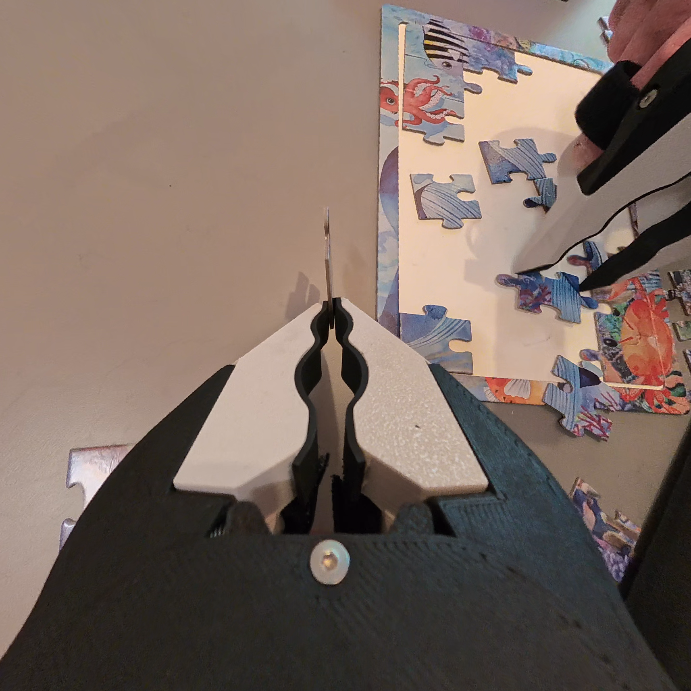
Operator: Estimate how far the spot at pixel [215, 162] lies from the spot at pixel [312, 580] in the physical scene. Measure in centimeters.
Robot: roughly 21.7 cm
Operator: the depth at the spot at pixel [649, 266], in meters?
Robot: Looks like 0.186 m.
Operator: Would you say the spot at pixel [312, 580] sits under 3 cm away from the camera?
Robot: no
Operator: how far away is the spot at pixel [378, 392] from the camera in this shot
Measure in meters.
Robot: Somewhere near 0.086 m.
